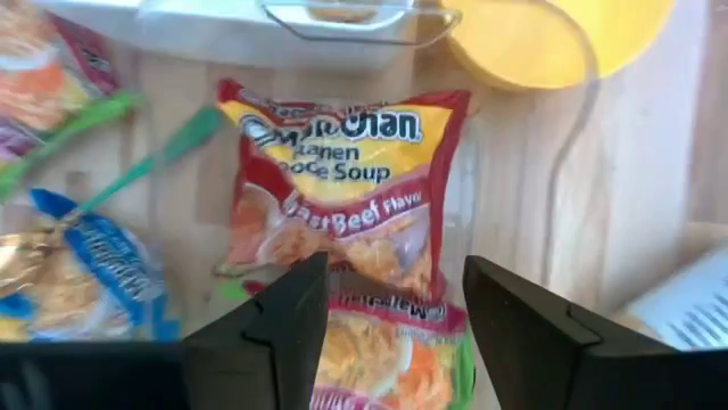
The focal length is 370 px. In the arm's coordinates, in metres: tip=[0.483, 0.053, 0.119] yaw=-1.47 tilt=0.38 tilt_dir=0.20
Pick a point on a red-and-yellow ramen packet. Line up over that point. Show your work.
Red-and-yellow ramen packet: at (342, 194)
Going straight down, the gripper lands at: (391, 246)
Error right in the image ≈ -0.024 m
Error up in the image ≈ 0.025 m
Image right, in the arm's axes = (cos(yaw), sin(yaw)) = (cos(-1.47), sin(-1.47)) = (0.101, -0.995)
Image up, in the arm's axes = (-sin(yaw), cos(yaw)) = (0.995, 0.101)
Move = error right × image right + error up × image up = -0.024 × (0.101, -0.995) + 0.025 × (0.995, 0.101) = (0.022, 0.026) m
New position = tip + move = (0.483, 0.053) + (0.022, 0.026) = (0.505, 0.079) m
Distance to move = √(0.022² + 0.026²) = 0.034 m
Lined up before the move (within 0.02 m)? 0.034 ≥ 0.02, so no
